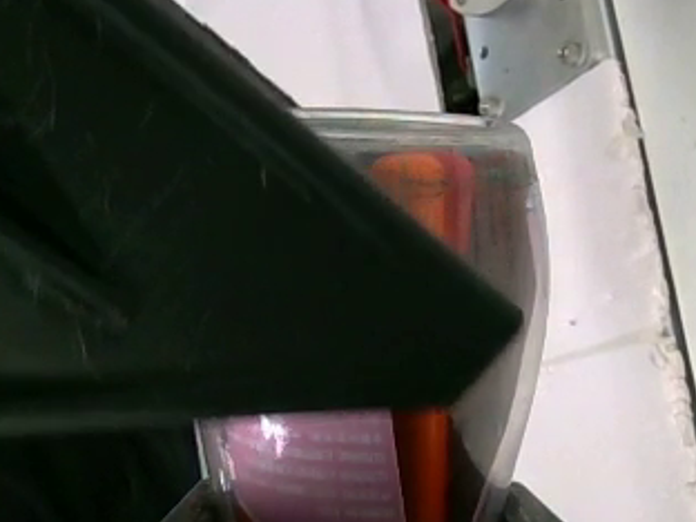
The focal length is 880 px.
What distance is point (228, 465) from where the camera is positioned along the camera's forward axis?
0.375 ft

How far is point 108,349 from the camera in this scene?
0.079 m

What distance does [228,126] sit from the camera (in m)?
0.076

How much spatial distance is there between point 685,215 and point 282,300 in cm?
33.0

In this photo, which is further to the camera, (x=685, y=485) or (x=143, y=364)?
(x=685, y=485)

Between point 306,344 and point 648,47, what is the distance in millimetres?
352

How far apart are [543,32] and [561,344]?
15.1 centimetres

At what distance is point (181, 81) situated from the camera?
0.076 meters

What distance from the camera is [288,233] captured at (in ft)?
0.254

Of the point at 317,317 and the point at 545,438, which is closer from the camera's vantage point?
the point at 317,317

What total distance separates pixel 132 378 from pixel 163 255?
0.038 ft

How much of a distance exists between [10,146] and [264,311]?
0.026 metres

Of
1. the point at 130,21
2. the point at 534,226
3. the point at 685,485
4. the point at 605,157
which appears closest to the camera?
the point at 130,21

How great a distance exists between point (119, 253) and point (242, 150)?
0.046ft

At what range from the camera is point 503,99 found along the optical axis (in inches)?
18.12

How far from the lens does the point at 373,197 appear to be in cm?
7.8

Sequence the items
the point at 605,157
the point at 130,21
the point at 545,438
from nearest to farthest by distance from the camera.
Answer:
the point at 130,21, the point at 605,157, the point at 545,438

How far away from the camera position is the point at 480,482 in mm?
115

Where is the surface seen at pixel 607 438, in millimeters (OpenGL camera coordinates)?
(123, -84, -405)

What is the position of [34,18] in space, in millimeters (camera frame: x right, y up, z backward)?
(-26, 19, -75)

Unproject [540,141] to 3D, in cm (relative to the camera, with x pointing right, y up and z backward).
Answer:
(9.5, 5.8, -44.1)

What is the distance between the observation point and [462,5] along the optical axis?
1.551 feet

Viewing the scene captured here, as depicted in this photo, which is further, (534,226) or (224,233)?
(534,226)
